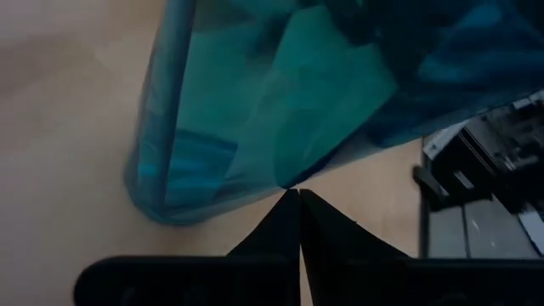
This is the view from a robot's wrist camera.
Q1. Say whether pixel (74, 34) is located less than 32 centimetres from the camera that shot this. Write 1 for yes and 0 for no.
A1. 1

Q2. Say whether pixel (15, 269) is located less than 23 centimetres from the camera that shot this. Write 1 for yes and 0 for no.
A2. 1

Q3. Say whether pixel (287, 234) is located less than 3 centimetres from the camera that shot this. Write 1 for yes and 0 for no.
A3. 0

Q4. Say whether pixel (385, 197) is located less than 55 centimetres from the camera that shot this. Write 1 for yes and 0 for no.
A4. 1

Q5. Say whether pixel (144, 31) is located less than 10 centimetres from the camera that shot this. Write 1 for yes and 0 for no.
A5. 0

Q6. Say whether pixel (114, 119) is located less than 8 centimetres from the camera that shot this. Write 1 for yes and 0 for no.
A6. 0

